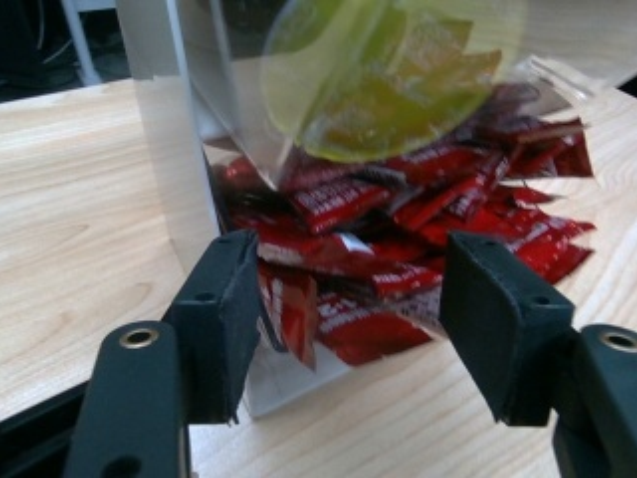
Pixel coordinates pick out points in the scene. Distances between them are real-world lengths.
distance from the spot at (176, 285) to the spot at (444, 359) is roughly 0.149 m
The depth of the spot at (602, 156) is 0.372 m.
Looking at the spot at (46, 208) and the spot at (373, 26), what sits nearer the lens is the spot at (373, 26).
Seen from the camera, the spot at (444, 359) lies at a depth of 0.223 m.
Measured from the camera, the farther of the spot at (176, 285) and the spot at (311, 409) is the spot at (176, 285).
